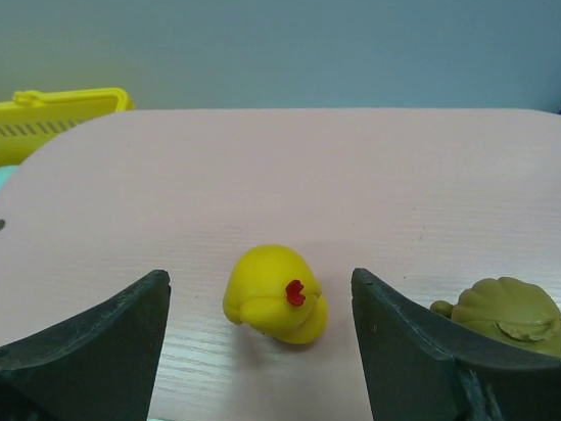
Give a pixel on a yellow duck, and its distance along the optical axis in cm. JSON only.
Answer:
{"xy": [275, 293], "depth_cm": 14.0}

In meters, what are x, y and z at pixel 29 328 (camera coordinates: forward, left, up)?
(0.209, 0.135, -0.063)

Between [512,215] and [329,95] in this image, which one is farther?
[329,95]

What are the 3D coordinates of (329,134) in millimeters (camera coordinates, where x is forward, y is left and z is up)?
(235, -28, 44)

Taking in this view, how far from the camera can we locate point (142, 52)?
20.88 inches

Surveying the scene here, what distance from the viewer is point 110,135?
262 mm

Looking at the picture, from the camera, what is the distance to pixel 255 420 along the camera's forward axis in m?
0.171

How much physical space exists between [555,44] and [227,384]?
62.5 cm

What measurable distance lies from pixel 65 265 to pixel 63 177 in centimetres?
6.2

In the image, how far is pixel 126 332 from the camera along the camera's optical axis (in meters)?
0.103

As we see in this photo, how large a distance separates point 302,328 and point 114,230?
0.128 m

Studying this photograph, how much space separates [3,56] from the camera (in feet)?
1.721

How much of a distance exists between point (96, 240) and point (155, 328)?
120 millimetres

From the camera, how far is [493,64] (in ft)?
1.893

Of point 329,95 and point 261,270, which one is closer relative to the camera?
point 261,270

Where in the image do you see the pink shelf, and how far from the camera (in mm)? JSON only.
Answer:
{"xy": [252, 172], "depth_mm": 231}

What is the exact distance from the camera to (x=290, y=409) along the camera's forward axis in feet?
0.562

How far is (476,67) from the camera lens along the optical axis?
0.578 m

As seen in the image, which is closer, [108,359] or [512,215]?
[108,359]
